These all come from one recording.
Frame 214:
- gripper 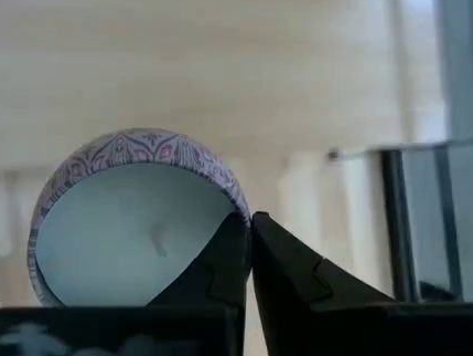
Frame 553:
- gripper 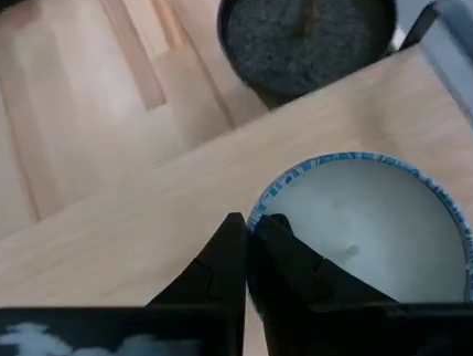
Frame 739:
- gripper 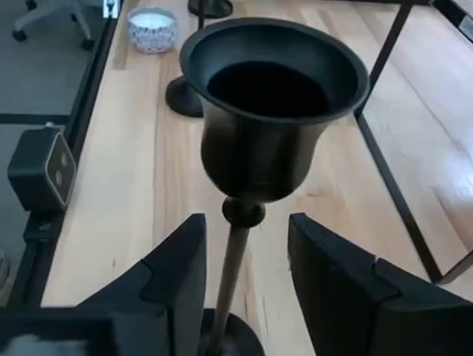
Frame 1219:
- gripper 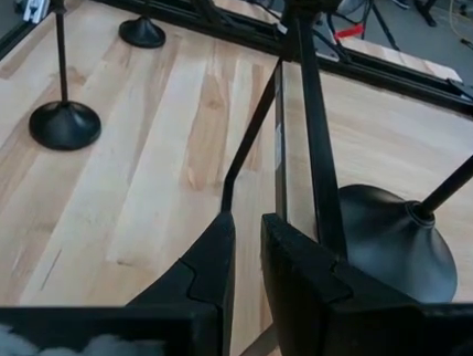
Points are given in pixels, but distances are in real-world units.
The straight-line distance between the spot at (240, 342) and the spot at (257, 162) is 20 cm.
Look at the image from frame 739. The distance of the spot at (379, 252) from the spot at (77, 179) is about 25 cm.
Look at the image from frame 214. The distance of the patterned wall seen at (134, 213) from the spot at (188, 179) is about 2 cm.
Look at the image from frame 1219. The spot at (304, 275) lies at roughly 7 cm from the camera.
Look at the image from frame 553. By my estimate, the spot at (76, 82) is 37 cm from the camera.
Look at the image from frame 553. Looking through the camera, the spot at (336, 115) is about 18 cm away.
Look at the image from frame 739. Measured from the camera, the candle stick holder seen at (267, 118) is 6 cm away.
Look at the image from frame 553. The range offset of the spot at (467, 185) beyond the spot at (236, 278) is 9 cm.
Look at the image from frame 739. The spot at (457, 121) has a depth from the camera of 41 cm.
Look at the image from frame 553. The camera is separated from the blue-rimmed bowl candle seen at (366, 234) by 12 cm.
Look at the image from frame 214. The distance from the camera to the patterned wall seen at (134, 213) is 11 cm.
